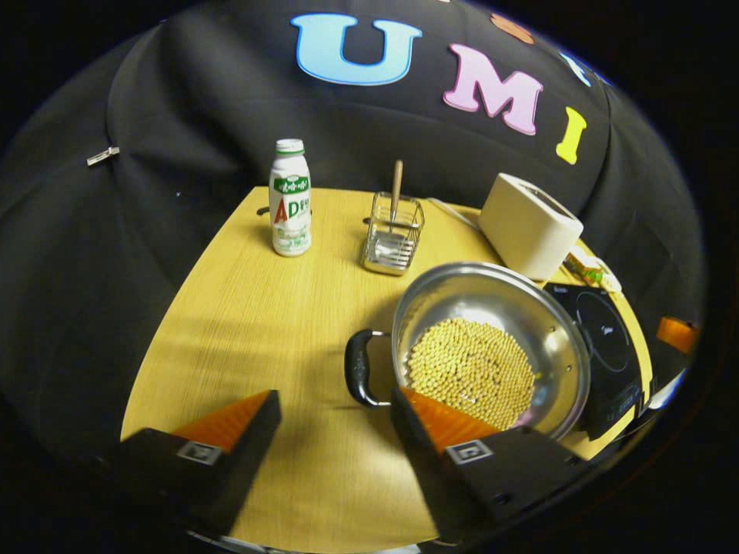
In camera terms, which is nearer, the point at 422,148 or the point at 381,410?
the point at 381,410

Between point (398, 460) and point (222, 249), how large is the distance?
415 mm

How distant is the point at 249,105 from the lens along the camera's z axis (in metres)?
0.40

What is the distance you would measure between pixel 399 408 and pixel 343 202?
51.1 cm

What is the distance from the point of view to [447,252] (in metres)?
0.46

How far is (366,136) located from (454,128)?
26.3 centimetres

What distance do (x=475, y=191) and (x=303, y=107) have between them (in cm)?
58.7

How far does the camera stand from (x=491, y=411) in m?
0.22

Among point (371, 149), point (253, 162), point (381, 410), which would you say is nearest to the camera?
point (381, 410)

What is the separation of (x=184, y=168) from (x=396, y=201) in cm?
55.4

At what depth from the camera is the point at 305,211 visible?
13.01 inches

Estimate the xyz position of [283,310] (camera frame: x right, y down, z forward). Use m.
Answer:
(-0.107, 0.048, 0.296)

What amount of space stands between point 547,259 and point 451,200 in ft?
1.44

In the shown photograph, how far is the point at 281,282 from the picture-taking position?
33.0cm

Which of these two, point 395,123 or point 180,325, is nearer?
point 180,325

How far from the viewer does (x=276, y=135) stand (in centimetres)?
48.7

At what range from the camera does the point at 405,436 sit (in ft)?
0.34

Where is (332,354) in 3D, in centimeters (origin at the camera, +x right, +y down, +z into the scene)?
(-3.9, 9.8, 26.4)

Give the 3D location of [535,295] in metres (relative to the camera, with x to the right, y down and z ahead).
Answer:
(0.246, 0.029, 0.305)

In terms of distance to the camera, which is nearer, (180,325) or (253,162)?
(180,325)

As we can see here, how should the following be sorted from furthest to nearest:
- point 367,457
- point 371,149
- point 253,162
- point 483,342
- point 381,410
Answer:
point 371,149
point 253,162
point 483,342
point 381,410
point 367,457

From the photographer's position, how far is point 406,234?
33.1 cm

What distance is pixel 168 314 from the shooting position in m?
0.24
